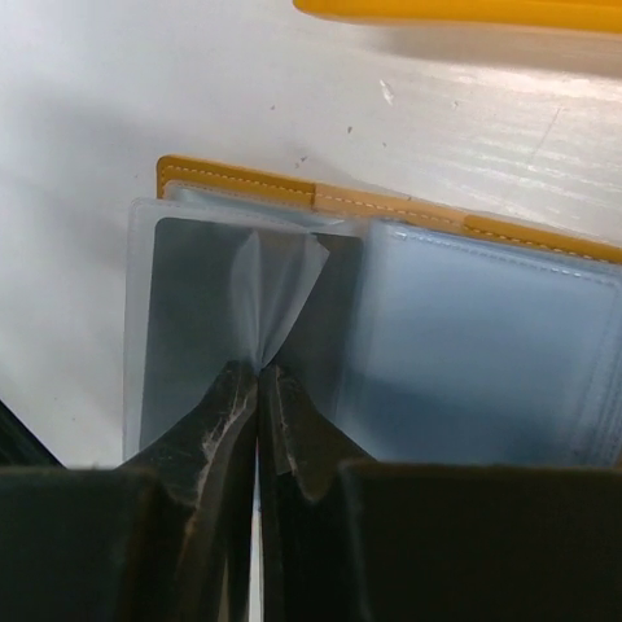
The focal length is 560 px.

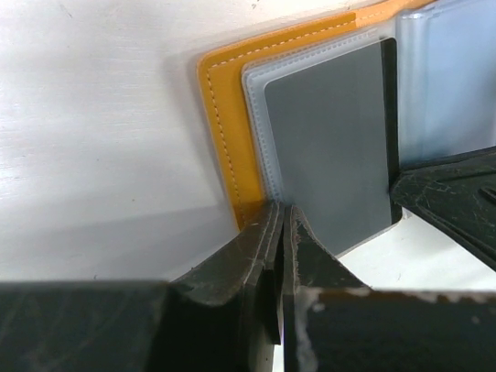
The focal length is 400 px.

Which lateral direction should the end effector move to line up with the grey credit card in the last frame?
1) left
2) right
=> 2) right
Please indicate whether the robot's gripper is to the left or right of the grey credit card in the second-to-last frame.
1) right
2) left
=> 1) right
